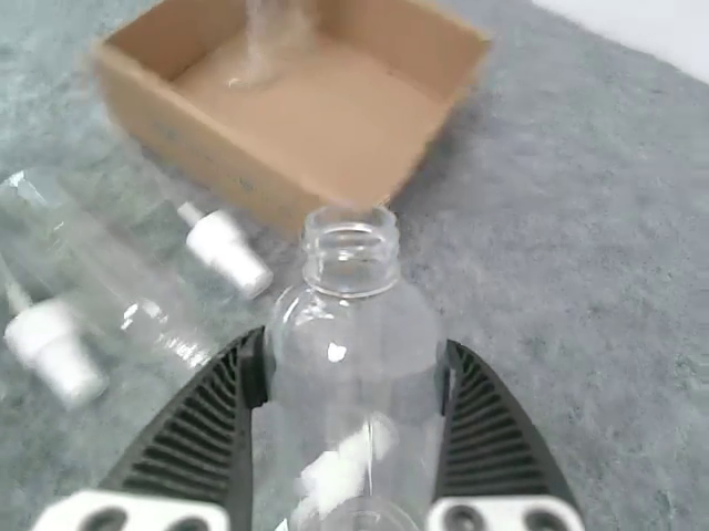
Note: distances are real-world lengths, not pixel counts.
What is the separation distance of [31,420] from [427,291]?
18.6 centimetres

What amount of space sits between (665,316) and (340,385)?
0.744ft

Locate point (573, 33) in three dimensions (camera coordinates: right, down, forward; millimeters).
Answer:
(155, -174, 373)

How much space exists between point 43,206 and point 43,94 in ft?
0.258

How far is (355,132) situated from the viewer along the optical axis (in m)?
0.298

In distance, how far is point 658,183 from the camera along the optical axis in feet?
1.035

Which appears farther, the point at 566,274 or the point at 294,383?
the point at 566,274

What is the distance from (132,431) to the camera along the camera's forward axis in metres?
0.212

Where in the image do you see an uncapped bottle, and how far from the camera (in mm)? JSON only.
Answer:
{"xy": [351, 321], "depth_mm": 120}

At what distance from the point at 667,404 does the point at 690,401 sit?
0.014 meters

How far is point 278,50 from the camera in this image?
1.046 ft

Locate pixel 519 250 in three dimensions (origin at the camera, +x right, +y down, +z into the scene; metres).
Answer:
(0.086, -0.009, 0.278)

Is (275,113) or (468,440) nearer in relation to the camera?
(468,440)

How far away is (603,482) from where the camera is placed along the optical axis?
8.96 inches

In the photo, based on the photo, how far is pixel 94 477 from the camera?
0.202 metres

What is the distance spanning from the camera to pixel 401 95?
0.316 meters

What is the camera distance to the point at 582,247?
28.4 centimetres
